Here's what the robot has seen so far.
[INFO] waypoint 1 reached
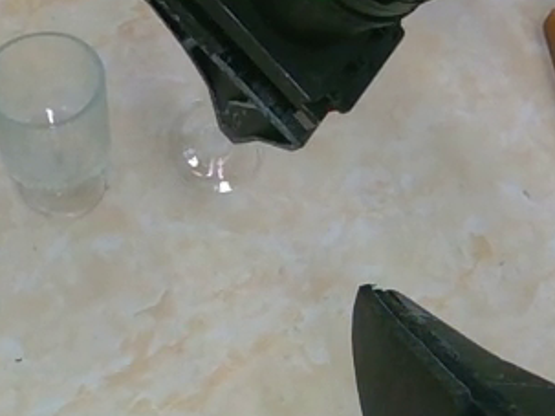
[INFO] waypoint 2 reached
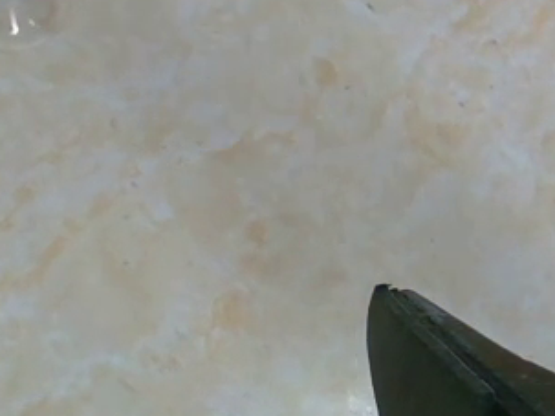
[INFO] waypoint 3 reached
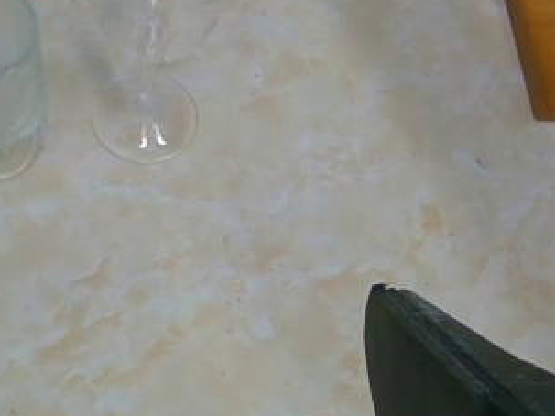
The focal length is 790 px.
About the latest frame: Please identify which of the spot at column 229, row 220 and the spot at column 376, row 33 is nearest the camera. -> the spot at column 229, row 220
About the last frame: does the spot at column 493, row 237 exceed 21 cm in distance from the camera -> yes
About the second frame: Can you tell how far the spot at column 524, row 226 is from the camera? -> about 49.3 cm
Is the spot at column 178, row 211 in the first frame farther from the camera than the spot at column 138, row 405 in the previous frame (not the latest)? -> yes
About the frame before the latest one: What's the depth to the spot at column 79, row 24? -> about 46.1 cm
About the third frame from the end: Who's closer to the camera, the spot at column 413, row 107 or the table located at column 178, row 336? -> the table located at column 178, row 336
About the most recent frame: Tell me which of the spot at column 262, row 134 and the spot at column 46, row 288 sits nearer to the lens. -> the spot at column 46, row 288
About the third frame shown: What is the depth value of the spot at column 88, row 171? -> about 48.5 cm
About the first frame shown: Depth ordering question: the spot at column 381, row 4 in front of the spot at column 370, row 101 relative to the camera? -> yes
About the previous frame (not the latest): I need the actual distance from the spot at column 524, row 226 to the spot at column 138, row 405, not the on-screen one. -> about 25.2 cm
